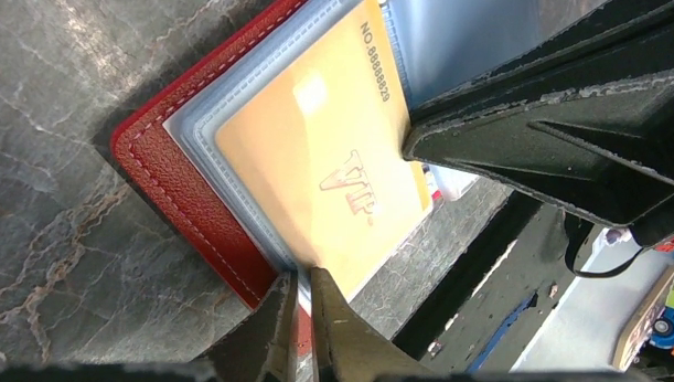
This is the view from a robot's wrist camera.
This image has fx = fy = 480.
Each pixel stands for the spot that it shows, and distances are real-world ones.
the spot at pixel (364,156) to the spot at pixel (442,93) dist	32 millimeters
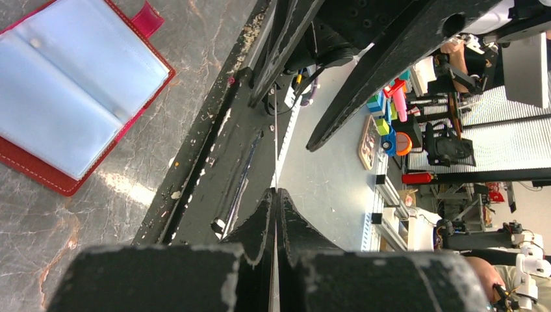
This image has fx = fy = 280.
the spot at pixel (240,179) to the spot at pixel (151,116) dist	134 millimeters
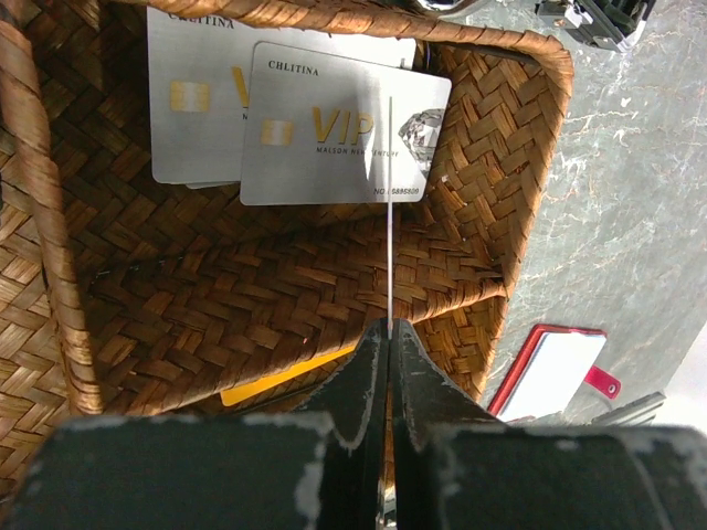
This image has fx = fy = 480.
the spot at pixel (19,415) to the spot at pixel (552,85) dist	226 millimeters
